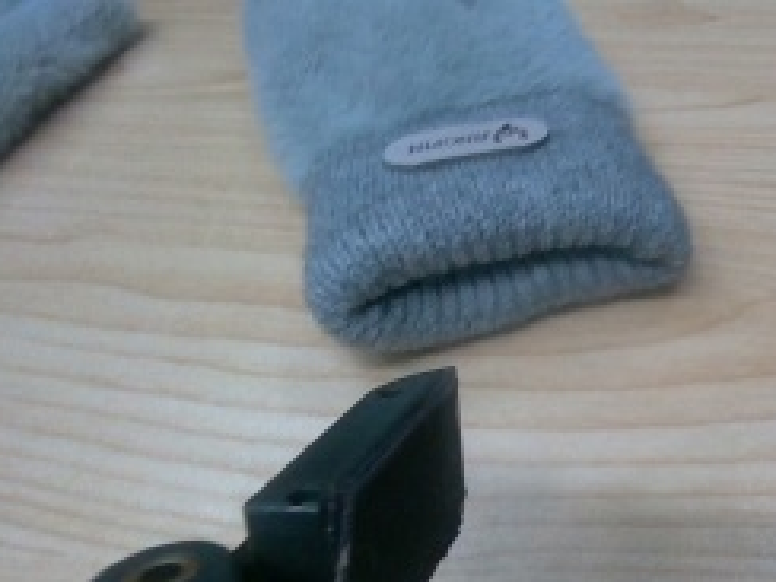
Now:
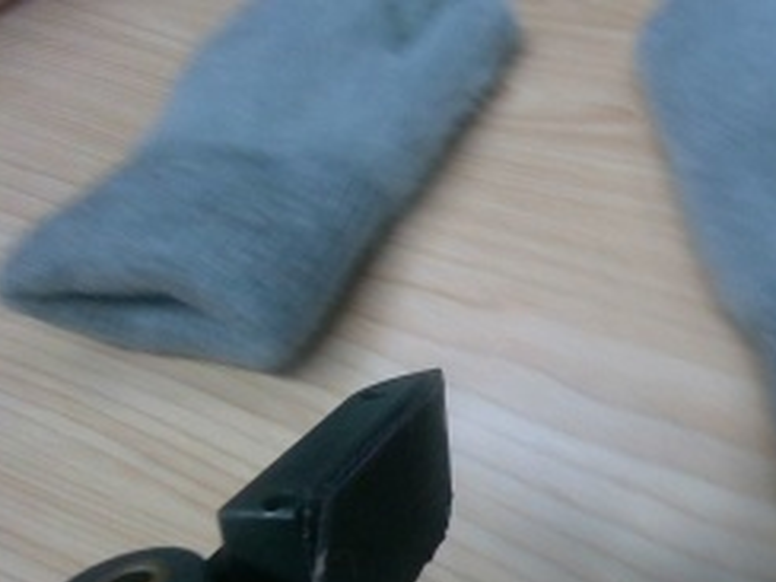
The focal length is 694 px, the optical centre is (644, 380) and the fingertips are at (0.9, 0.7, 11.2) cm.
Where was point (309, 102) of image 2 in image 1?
out of view
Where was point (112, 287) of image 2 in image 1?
out of view
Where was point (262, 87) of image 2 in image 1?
out of view
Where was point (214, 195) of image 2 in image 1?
out of view
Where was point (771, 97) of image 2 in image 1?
[327, 7]
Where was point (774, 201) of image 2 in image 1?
[328, 92]
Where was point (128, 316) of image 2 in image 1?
out of view
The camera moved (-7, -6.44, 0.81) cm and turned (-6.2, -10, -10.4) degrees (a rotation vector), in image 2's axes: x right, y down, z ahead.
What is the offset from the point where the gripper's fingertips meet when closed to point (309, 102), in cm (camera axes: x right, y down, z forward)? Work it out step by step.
In image 1: out of view, so can't triangulate
Depth by eye ≈ 20.8 cm
Right of the camera = (x - centre x) · depth / focal length = (309 - 644) · 20.8 / 694 = -10.0 cm
Down from the camera = (y - centre y) · depth / focal length = (102 - 380) · 20.8 / 694 = -8.3 cm
From the fingertips = (right, down, depth) - fingertips = (-10.0, -8.3, 20.8) - (0.9, 0.7, 11.2) = (-10.9, -9.0, 9.6) cm
Would the fingertips close on that exact spot? no
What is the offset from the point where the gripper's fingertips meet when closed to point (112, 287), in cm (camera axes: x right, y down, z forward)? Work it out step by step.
In image 1: out of view, so can't triangulate
Depth by eye ≈ 17.1 cm
Right of the camera ≈ -13.3 cm
Down from the camera ≈ -2.3 cm
From the fingertips = (right, down, depth) - fingertips = (-13.3, -2.3, 17.1) - (0.9, 0.7, 11.2) = (-14.2, -3.0, 5.9) cm
Would the fingertips close on that exact spot? no
